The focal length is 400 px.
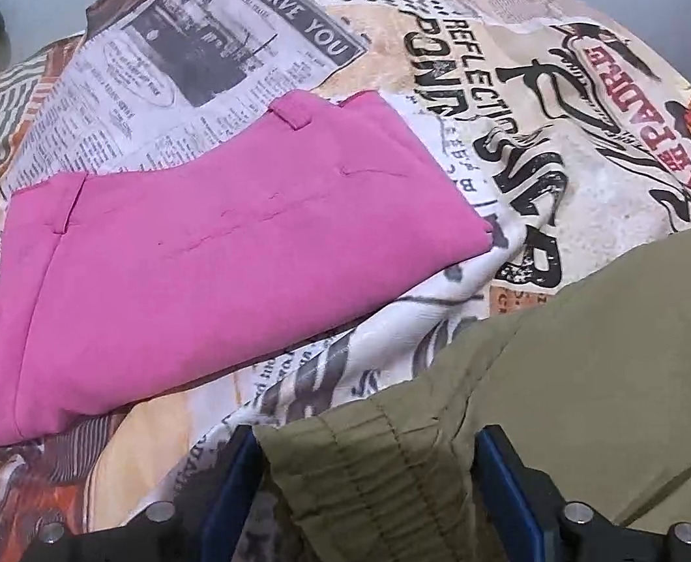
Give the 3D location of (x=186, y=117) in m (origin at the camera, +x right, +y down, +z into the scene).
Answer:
(-0.121, -0.128, 0.272)

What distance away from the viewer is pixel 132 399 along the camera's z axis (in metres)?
0.131

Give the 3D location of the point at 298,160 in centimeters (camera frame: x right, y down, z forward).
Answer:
(-2.3, -5.8, 18.8)

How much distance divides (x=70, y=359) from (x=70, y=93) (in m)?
0.272

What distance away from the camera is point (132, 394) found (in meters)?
0.130

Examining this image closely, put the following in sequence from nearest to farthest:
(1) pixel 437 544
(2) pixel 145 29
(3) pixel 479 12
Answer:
(1) pixel 437 544, (2) pixel 145 29, (3) pixel 479 12

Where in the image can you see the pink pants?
(211, 264)

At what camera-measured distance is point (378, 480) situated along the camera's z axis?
0.098 meters

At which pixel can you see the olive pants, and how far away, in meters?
[628,381], 0.115 meters

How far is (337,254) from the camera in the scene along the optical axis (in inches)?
5.64

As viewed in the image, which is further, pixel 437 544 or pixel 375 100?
pixel 375 100

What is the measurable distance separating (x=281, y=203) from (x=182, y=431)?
100mm

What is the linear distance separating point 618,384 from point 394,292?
0.288 feet

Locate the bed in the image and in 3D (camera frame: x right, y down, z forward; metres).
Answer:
(596, 172), at (0.137, -0.065, 0.186)

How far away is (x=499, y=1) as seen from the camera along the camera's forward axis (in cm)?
34.9

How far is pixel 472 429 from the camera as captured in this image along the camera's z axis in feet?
0.349

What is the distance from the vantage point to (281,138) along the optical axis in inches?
8.10

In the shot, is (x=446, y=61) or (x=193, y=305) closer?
(x=193, y=305)

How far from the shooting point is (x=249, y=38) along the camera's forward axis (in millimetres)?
301

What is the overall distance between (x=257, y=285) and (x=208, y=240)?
0.134 ft
